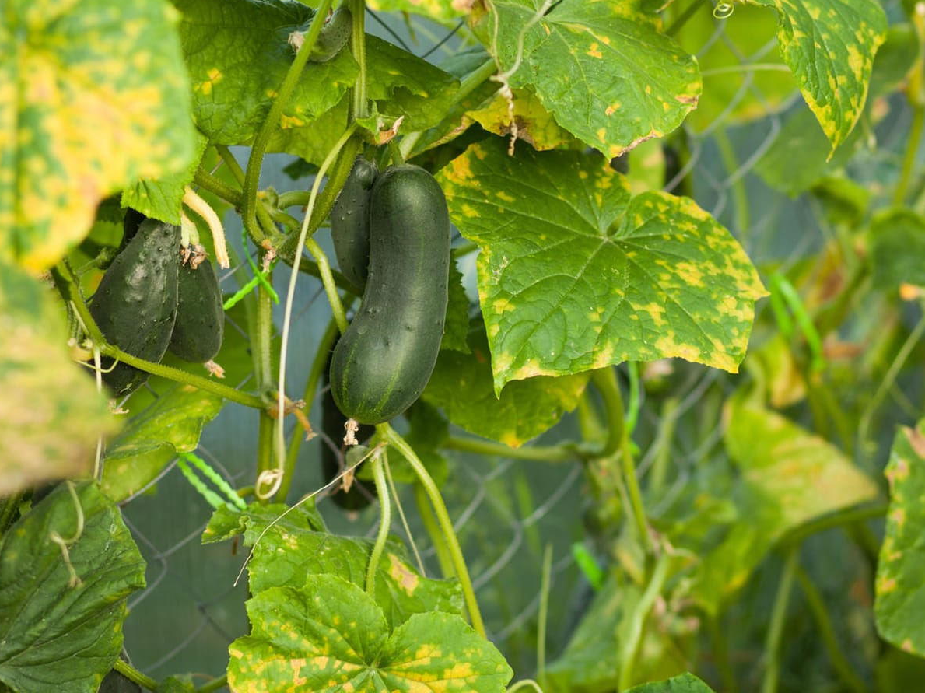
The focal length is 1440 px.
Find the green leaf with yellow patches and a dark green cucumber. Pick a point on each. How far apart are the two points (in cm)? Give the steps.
Green leaf with yellow patches: pixel (594, 266), depth ≈ 61.3 cm
Dark green cucumber: pixel (396, 299), depth ≈ 56.5 cm
Offset across the image ≈ 8.3 cm
Depth offset = 61.3 - 56.5 = 4.8 cm
Straight-line distance = sqrt(offset across the image^2 + depth offset^2) = sqrt(8.3^2 + 4.8^2) = 9.6 cm
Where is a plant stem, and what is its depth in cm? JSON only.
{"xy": [278, 103], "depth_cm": 55.2}
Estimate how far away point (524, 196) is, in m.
0.64
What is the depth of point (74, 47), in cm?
42.7
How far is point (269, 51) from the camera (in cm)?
59.0
